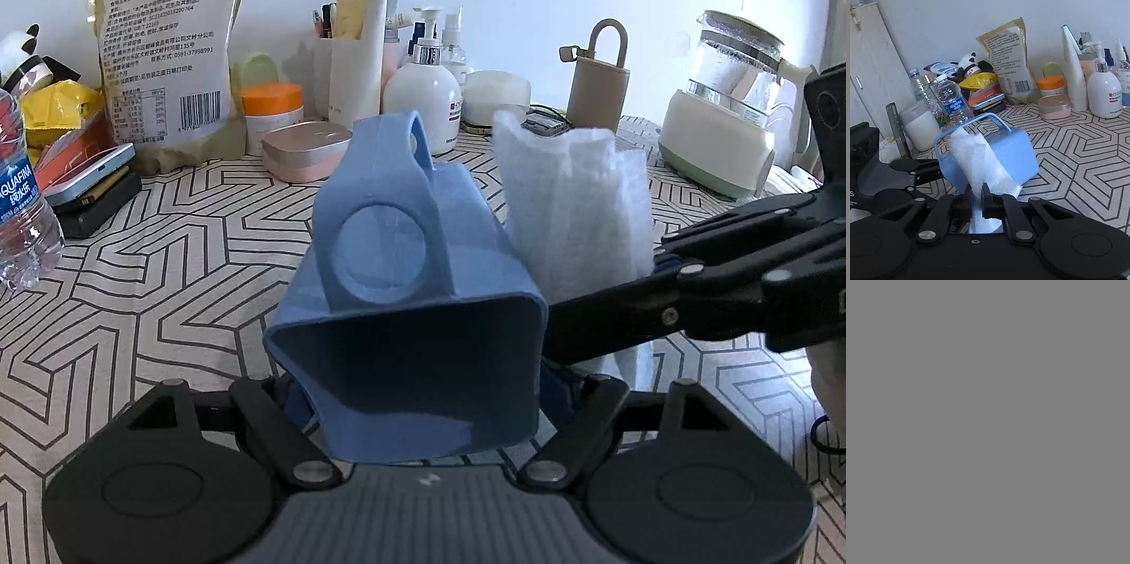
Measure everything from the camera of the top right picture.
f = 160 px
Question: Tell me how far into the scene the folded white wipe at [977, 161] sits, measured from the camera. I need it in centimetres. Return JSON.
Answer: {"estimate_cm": 13.2}

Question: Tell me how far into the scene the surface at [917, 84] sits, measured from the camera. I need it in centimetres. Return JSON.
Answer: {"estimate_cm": 44.5}

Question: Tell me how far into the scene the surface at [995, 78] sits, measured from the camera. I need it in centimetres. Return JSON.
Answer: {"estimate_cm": 48.8}

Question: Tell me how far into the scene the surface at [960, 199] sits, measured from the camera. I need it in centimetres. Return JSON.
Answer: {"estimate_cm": 9.4}

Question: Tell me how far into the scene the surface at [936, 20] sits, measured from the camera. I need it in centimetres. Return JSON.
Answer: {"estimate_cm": 59.5}

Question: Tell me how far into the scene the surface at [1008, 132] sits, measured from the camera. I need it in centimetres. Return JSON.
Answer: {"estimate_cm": 19.5}

